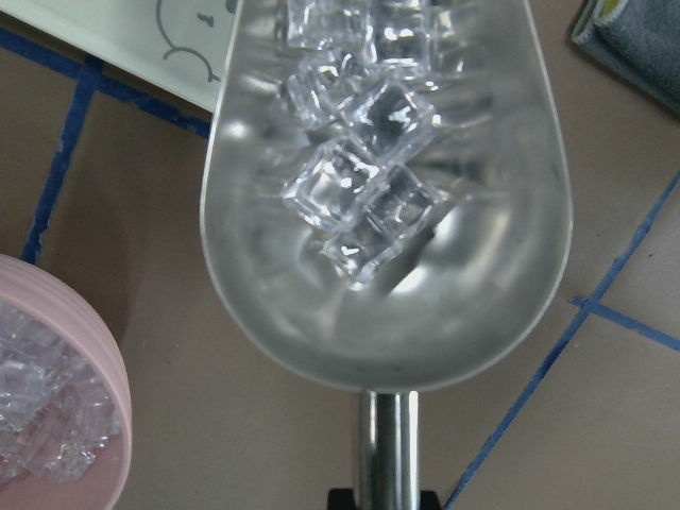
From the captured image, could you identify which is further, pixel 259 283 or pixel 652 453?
pixel 652 453

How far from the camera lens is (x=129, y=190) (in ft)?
0.998

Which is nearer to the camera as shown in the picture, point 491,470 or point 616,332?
point 616,332

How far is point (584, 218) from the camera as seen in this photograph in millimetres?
369

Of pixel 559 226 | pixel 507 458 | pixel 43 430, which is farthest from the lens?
pixel 507 458

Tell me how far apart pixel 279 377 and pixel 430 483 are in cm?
18.8

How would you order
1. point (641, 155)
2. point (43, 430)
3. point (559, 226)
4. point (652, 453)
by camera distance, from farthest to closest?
point (652, 453)
point (641, 155)
point (43, 430)
point (559, 226)

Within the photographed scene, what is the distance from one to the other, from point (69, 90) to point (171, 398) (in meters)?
0.222

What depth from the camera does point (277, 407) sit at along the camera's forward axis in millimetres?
387

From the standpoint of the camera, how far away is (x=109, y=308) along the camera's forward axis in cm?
33.2

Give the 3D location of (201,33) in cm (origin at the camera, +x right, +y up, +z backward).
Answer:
(-7.9, 12.4, -27.6)

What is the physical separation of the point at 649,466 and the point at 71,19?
0.617 meters

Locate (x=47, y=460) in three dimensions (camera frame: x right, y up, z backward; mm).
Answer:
(-187, -132, -312)

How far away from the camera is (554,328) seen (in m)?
0.405

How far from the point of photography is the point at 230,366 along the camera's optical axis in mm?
365

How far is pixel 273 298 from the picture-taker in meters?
0.132

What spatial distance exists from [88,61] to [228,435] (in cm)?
28.1

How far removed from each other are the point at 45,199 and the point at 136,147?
65 millimetres

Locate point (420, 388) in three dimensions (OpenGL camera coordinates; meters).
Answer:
(0.020, -0.034, -0.123)

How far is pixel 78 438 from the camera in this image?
0.304 metres

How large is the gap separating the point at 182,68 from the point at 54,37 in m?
0.068

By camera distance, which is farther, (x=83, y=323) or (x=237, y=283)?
(x=83, y=323)

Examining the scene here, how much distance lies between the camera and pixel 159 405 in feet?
1.205
